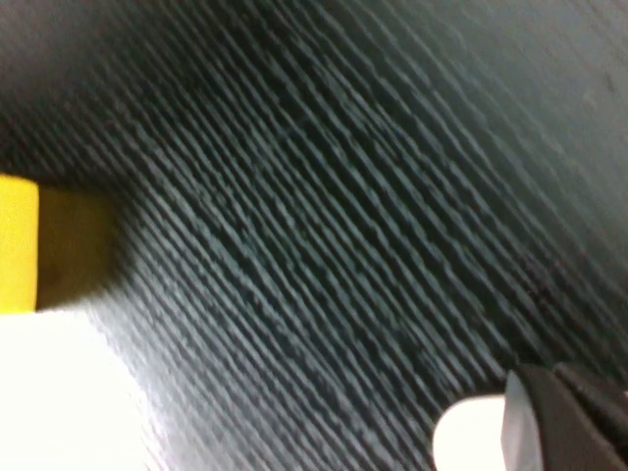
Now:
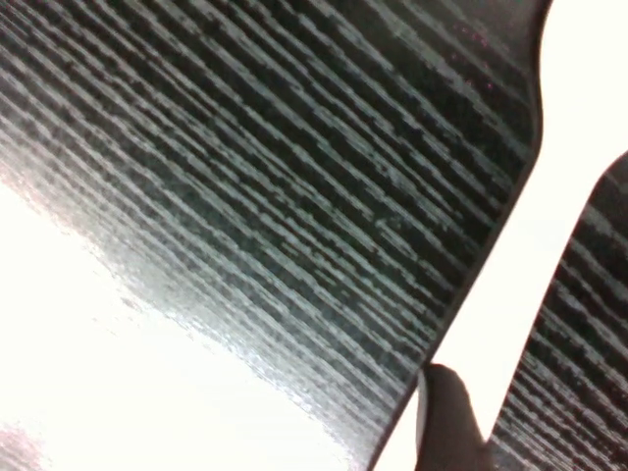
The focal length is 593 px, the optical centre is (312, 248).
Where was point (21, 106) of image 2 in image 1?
[368, 215]
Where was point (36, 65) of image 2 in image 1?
[394, 184]
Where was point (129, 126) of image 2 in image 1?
[463, 252]
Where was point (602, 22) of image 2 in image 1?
out of view
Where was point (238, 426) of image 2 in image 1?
out of view
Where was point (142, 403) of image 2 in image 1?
out of view
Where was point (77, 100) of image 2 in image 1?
[421, 220]
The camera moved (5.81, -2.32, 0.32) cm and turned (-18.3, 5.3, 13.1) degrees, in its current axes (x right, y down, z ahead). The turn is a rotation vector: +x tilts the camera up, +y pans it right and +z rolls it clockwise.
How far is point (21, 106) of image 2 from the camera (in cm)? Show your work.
In image 1: (368, 215)
Lens distortion: small
Without the rotation = (368, 215) rotated by (18.3, -5.3, -13.1) degrees = (283, 10)
Disparity in x = 283 - 21 = 262 px
Pixels from centre = 283 - 312 = -29 px
Depth = (focal length * move right - pixels from centre * move ahead) / disparity = (593 * 5.81 - (-29) * 0.32) / 262 = (3445.33 - (-9.28)) / 262 = 3454.61 / 262 = 13.2 cm
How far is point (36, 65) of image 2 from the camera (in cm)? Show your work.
In image 1: (394, 184)
Lens distortion: small
Without the rotation = (394, 184) rotated by (18.3, -5.3, -13.1) degrees = (303, -32)
Disparity in x = 303 - 36 = 267 px
Pixels from centre = 303 - 312 = -9 px
Depth = (focal length * move right - pixels from centre * move ahead) / disparity = (593 * 5.81 - (-9) * 0.32) / 267 = (3445.33 - (-2.88)) / 267 = 3448.21 / 267 = 12.9 cm
